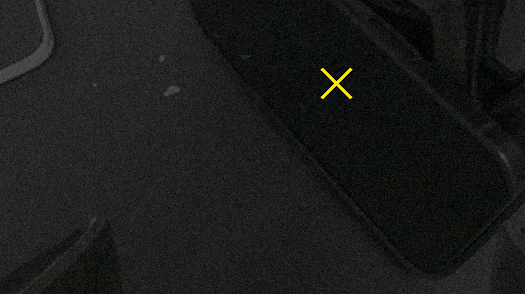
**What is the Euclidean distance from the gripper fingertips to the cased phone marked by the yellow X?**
8.8 cm.

